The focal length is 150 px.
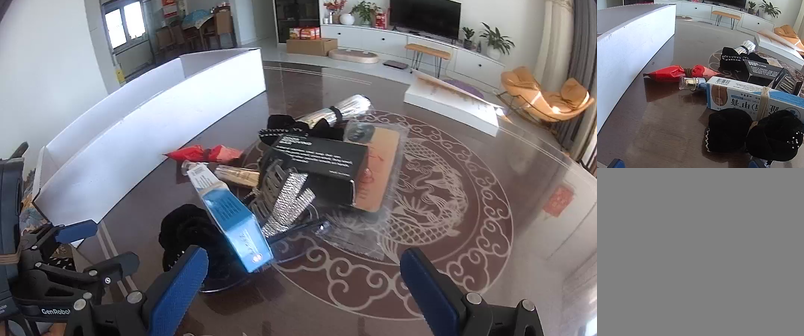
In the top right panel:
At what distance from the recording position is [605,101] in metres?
0.164

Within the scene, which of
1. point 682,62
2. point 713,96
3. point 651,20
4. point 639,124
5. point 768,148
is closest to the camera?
point 768,148

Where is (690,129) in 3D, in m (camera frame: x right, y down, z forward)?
(-0.013, 0.059, 0.183)

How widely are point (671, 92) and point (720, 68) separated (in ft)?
0.439

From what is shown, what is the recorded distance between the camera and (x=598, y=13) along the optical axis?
40.4cm

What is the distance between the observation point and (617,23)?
17.25 inches

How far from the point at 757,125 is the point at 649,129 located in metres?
0.132

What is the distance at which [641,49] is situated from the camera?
25.2cm

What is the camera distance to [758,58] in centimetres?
30.9

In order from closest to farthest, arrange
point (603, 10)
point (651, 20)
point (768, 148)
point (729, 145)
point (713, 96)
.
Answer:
1. point (768, 148)
2. point (729, 145)
3. point (713, 96)
4. point (651, 20)
5. point (603, 10)

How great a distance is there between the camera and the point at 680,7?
8.975 ft

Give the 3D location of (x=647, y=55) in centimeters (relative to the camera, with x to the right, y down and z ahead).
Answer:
(-10.6, -6.4, 28.5)

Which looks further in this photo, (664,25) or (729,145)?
(664,25)

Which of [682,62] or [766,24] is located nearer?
[682,62]

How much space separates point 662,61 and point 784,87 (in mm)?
240

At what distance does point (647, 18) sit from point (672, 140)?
0.713 feet

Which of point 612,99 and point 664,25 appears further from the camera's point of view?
point 664,25

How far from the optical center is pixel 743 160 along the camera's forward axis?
15.7 centimetres

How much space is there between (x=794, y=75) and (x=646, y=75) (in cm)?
42.4

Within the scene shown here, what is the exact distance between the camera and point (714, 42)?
45.3 centimetres

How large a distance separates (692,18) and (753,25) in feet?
3.882

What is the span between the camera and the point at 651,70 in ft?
0.922

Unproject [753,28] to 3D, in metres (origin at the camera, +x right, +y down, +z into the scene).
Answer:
(1.034, -1.143, 2.640)
